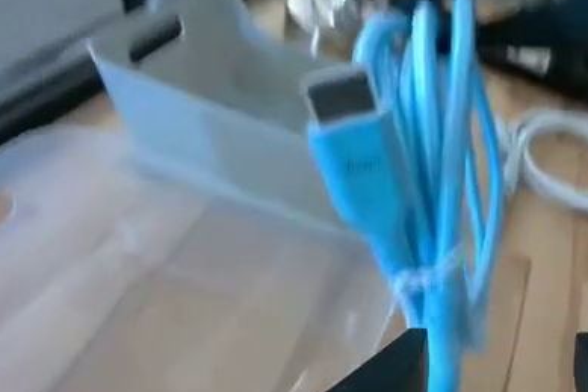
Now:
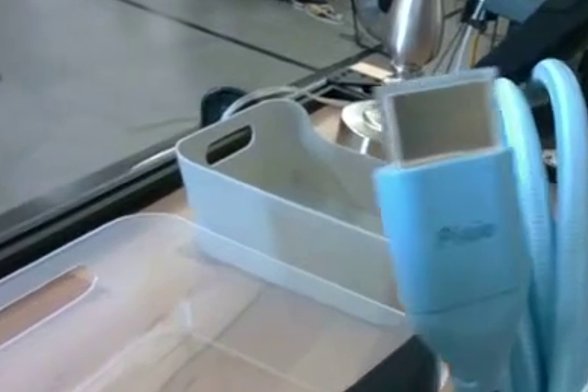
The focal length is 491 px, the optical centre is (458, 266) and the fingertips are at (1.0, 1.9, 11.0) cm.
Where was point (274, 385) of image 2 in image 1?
[234, 306]
